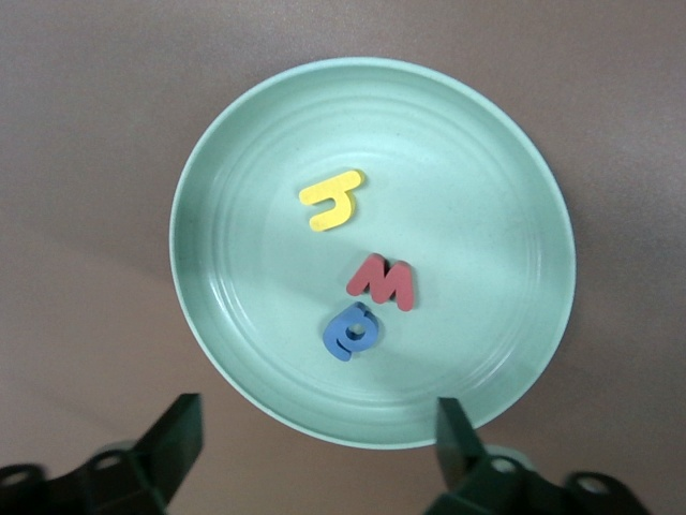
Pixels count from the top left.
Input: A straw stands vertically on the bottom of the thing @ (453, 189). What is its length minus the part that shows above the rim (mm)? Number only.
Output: 24
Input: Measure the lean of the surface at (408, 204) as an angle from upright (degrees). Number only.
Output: 89
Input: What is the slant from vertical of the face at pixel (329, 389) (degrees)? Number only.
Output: 66
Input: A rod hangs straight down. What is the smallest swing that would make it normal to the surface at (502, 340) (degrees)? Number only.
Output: 35
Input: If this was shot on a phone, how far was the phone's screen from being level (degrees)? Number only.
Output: 22
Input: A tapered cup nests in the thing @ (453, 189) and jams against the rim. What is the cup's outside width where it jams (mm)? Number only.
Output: 192
